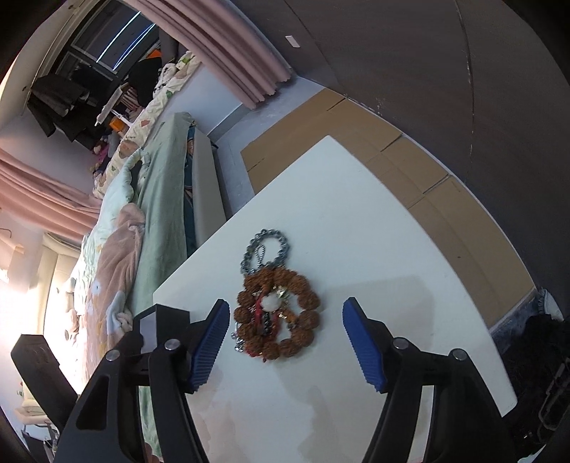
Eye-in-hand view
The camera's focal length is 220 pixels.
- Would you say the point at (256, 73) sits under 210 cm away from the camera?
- yes
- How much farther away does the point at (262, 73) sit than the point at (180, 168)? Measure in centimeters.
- approx. 32.3 cm
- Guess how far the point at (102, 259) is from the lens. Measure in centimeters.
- approx. 52.1 cm
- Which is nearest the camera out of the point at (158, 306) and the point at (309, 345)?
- the point at (309, 345)
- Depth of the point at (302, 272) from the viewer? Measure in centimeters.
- approx. 22.4 cm
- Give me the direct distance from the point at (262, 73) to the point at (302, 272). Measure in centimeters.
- approx. 152.9 cm
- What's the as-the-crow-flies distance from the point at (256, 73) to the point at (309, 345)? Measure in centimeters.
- approx. 158.2 cm
